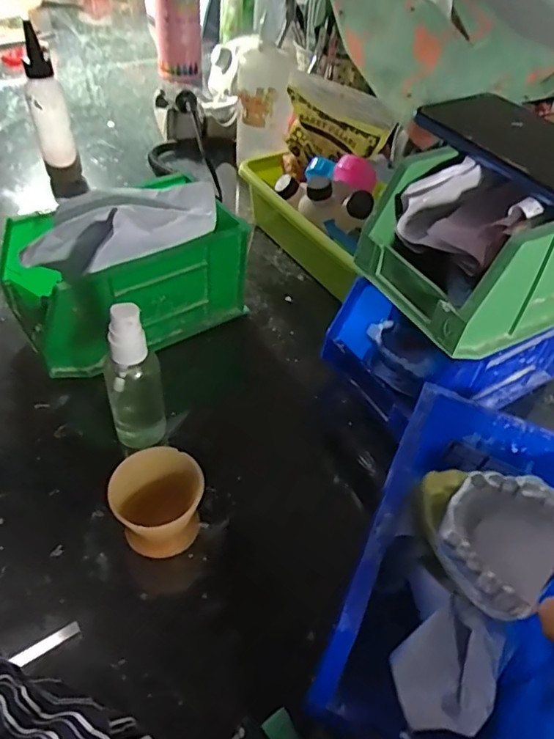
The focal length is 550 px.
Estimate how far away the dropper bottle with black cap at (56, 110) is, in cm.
57.0
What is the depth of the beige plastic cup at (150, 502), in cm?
32.6
